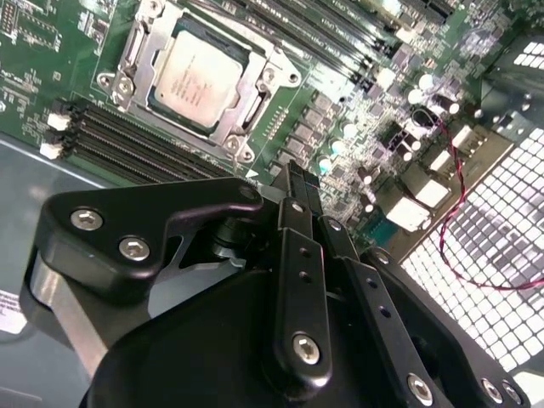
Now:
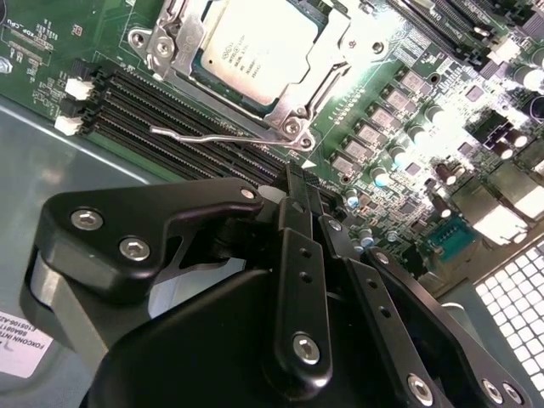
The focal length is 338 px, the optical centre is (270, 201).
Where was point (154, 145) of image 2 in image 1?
[123, 164]
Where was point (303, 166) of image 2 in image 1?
[247, 175]
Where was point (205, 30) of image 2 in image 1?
[155, 72]
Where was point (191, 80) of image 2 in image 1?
[148, 110]
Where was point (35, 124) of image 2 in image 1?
[24, 151]
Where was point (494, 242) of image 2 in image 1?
[407, 230]
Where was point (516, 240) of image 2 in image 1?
[423, 226]
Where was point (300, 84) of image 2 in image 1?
[234, 109]
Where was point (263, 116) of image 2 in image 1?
[208, 136]
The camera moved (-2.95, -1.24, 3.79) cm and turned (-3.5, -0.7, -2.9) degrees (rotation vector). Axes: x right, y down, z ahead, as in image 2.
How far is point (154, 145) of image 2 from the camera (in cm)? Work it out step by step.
Same point in image 1: (123, 164)
Lens distortion: small
Without the rotation = (123, 164) rotated by (3.5, 0.7, 2.9) degrees = (129, 136)
Shift in x = 129 - 154 = -25 px
Pixels from centre = 129 - 270 = -141 px
Depth = (focal length · move right - pixels from centre · move ahead) / shift = (338 · (-2.95) - (-141) · 3.79) / (-25) = (-997.1 - (-534.39)) / (-25) = -462.71 / (-25) = 18.5 cm
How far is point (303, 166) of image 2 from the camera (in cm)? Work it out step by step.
Same point in image 1: (247, 175)
Lens distortion: small
Without the rotation = (247, 175) rotated by (3.5, 0.7, 2.9) degrees = (253, 153)
Shift in x = 253 - 303 = -50 px
Pixels from centre = 253 - 270 = -17 px
Depth = (focal length · move right - pixels from centre · move ahead) / shift = (338 · (-2.95) - (-17) · 3.79) / (-50) = (-997.1 - (-64.43)) / (-50) = -932.67 / (-50) = 18.7 cm
